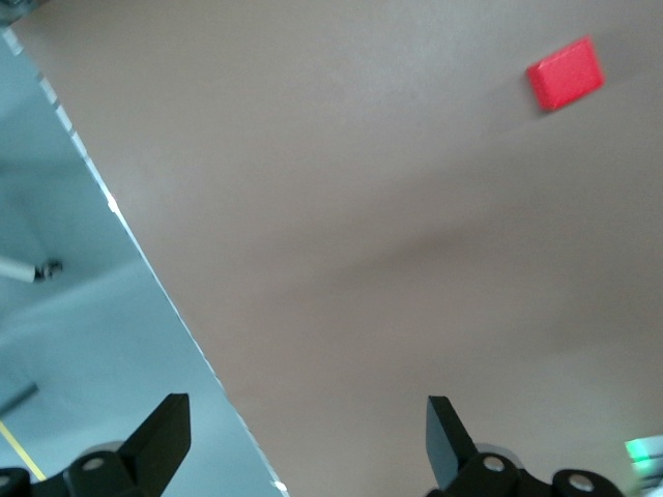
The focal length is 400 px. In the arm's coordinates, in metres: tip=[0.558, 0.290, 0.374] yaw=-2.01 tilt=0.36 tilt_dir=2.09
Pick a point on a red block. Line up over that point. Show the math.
Red block: pixel (570, 72)
Where the gripper would land: (388, 193)
Error right in the image ≈ 0.177 m
Error up in the image ≈ 0.134 m
Image right, in the arm's axes = (cos(yaw), sin(yaw)) = (cos(-2.01), sin(-2.01)) = (-0.425, -0.905)
Image up, in the arm's axes = (-sin(yaw), cos(yaw)) = (0.905, -0.425)
Move = error right × image right + error up × image up = 0.177 × (-0.425, -0.905) + 0.134 × (0.905, -0.425) = (0.046, -0.217) m
Goal = tip + move = (0.558, 0.290) + (0.046, -0.217) = (0.604, 0.073) m
Length of the move = √(0.046² + (-0.217)²) = 0.222 m
Lined up before the move (within 0.02 m)? 0.222 ≥ 0.02, so no
